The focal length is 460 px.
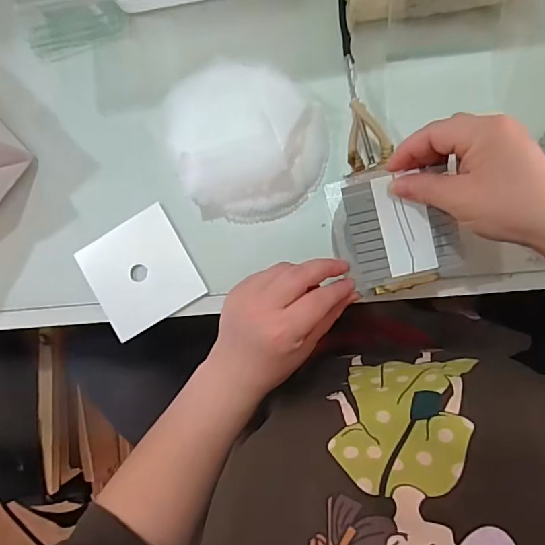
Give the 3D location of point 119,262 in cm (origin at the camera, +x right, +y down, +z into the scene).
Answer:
(-14.5, -0.9, 43.6)

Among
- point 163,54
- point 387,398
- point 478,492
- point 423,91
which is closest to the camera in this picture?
point 478,492

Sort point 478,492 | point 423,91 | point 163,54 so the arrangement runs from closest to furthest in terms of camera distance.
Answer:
point 478,492, point 423,91, point 163,54

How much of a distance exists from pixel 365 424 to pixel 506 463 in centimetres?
8.0

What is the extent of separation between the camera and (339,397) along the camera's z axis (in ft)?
1.055

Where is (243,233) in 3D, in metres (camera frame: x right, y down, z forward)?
(-0.027, -0.037, 0.427)

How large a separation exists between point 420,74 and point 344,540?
14.66 inches

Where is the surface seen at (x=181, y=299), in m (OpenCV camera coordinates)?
(-0.085, 0.025, 0.429)

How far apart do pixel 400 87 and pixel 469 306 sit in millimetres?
425

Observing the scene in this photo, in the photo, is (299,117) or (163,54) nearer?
(299,117)

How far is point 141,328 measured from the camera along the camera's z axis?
434 millimetres

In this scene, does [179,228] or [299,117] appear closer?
[299,117]

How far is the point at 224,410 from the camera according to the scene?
350mm

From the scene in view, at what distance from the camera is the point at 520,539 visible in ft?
0.683

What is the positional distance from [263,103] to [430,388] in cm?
25.7

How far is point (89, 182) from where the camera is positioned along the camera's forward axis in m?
0.446

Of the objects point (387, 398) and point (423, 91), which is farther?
point (423, 91)

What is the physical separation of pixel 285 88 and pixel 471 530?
338mm

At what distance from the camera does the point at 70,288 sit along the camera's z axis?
0.445 meters

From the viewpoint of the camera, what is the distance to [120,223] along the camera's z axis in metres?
0.441

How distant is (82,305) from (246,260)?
165 mm

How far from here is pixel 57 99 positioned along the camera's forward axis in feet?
1.492

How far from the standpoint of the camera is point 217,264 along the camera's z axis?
427mm
